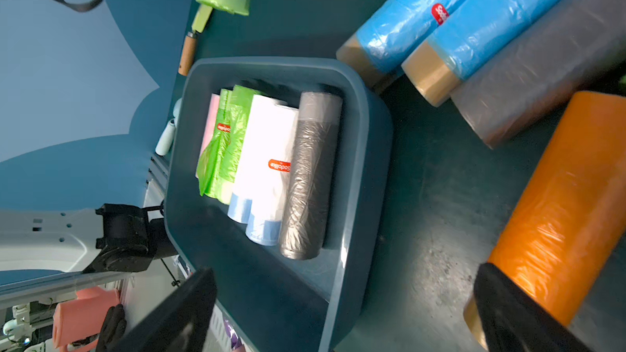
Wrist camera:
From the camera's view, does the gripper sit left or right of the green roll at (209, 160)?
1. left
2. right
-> 2. right
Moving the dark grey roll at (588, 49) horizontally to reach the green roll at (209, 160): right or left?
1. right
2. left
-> 2. left
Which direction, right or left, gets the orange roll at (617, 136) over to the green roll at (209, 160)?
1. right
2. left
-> 2. left
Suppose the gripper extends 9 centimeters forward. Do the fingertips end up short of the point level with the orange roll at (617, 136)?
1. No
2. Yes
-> 1. No
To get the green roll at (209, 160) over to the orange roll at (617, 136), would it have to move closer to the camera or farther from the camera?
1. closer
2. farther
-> 1. closer
